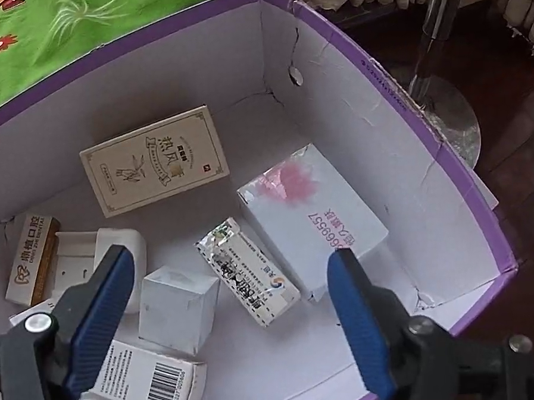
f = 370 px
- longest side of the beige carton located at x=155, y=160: 9.6cm
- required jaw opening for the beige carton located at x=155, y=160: 5.2cm
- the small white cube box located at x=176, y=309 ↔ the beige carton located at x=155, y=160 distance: 10.1cm
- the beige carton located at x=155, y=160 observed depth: 24.8cm
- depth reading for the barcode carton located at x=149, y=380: 18.5cm
